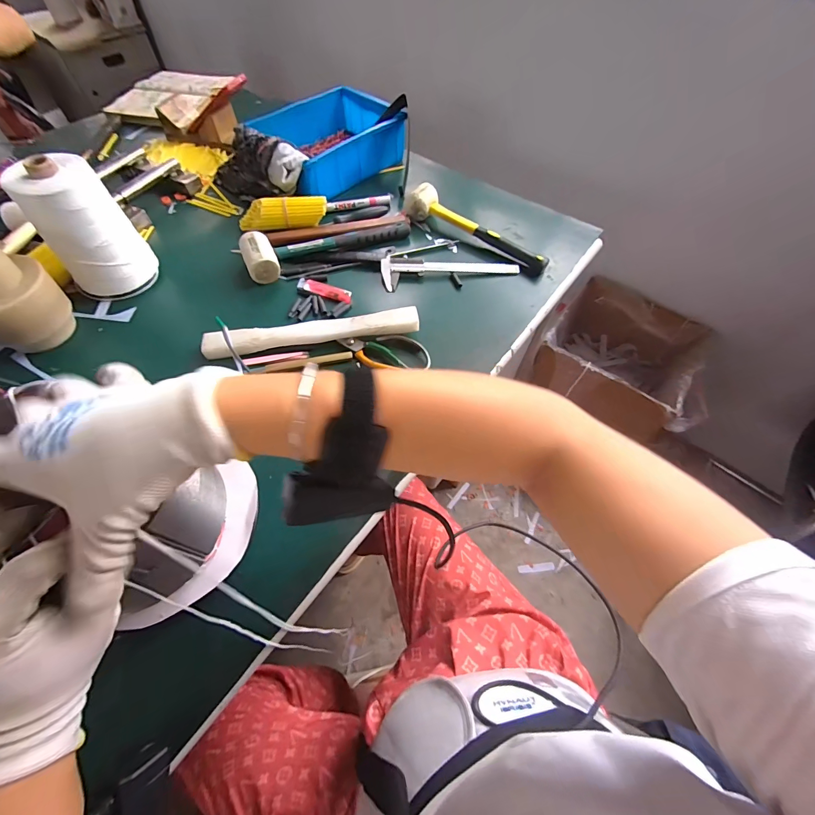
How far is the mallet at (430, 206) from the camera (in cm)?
64.6
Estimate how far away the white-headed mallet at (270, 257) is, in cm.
62.8
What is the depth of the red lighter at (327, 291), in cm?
58.4
